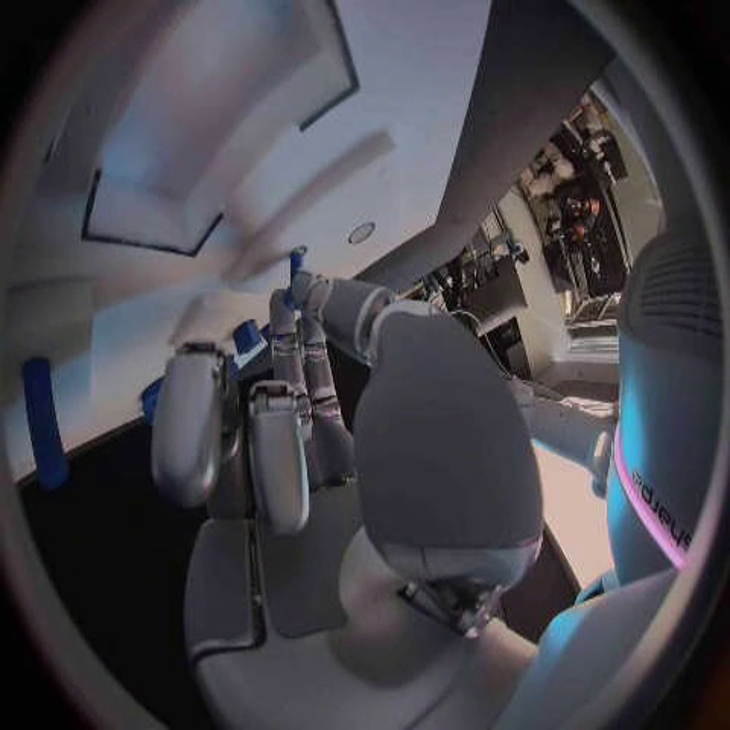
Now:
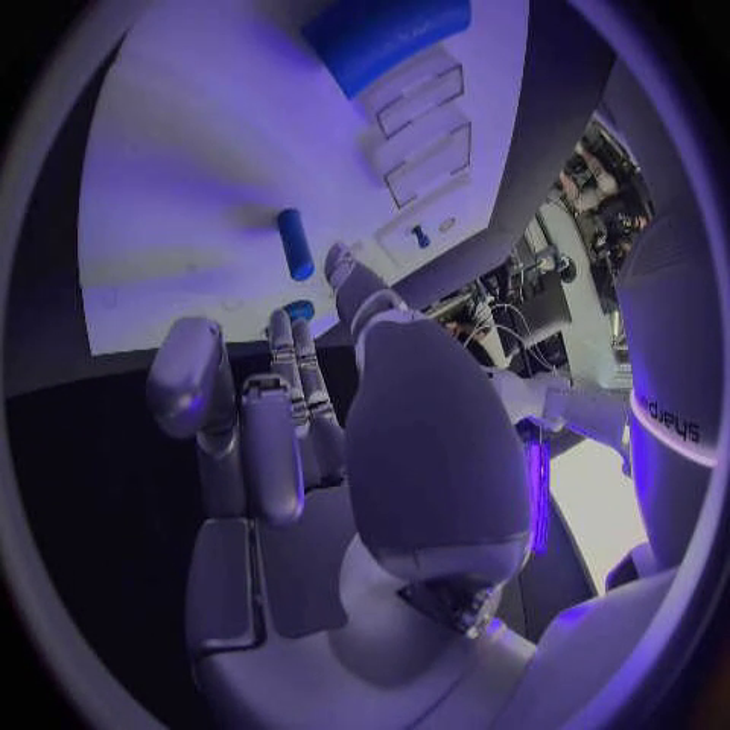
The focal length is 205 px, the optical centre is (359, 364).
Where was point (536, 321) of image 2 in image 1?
[490, 308]
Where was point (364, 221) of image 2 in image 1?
[185, 274]
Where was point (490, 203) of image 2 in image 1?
[439, 190]
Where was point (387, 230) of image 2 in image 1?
[241, 270]
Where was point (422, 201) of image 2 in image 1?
[290, 206]
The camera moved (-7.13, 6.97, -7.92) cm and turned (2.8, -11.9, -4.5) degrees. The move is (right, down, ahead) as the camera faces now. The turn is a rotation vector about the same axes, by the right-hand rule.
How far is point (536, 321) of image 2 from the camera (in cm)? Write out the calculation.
Match in image 1: (490, 308)
Lens distortion: too large to triangulate
Estimated depth ≈ 117.7 cm
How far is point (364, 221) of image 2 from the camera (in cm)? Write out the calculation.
Match in image 1: (185, 274)
Lens distortion: too large to triangulate
Estimated depth ≈ 17.4 cm
